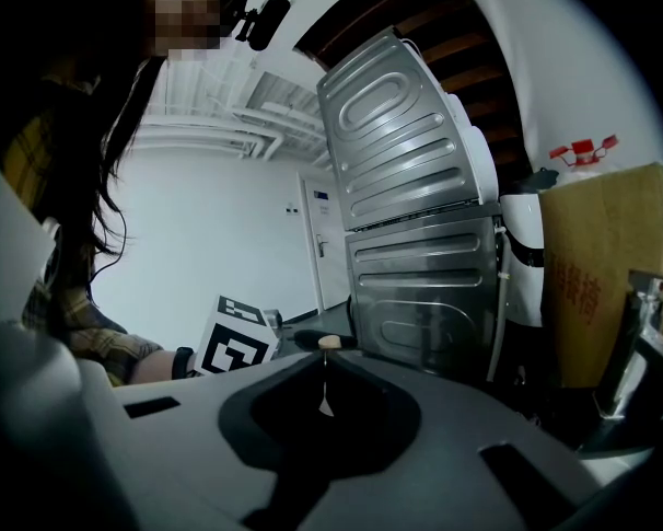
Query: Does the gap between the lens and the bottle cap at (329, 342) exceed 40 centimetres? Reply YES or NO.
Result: NO
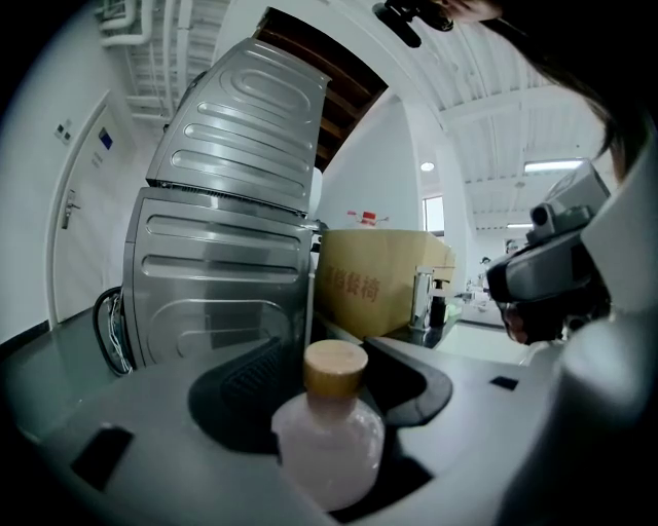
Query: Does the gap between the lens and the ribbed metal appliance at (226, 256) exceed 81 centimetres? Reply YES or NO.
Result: NO
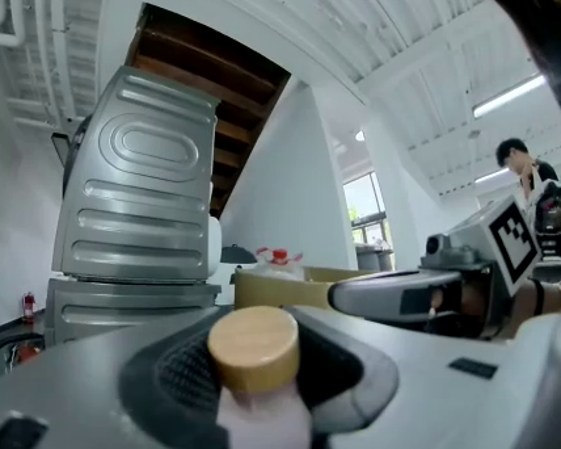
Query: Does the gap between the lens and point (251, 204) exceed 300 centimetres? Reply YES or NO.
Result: NO
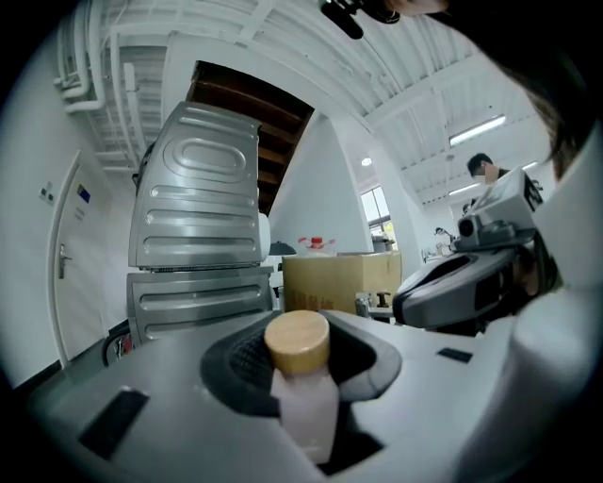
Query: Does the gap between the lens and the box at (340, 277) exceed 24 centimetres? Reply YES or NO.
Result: YES
